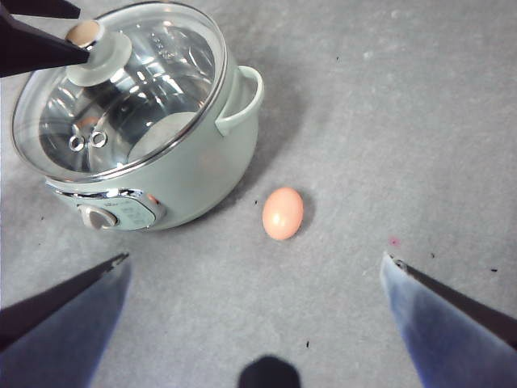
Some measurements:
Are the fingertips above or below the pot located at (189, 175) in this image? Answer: Below.
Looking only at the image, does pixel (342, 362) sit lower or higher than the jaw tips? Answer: Lower.
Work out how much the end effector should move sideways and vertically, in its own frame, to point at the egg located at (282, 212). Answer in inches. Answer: Right by 0.7 in / down by 3.3 in.
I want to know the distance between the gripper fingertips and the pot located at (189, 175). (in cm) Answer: 23.6 cm.
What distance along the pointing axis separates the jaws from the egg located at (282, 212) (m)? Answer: 0.226 m.
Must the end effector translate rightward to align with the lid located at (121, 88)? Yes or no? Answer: No.
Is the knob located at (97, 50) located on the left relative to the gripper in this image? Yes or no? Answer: Yes.
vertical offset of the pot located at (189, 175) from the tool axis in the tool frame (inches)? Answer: Down by 1.6 in.
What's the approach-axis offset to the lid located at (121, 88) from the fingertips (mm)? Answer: 354 mm.
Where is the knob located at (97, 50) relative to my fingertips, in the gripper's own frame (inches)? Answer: Left by 5.9 in / up by 2.9 in / forward by 9.5 in.
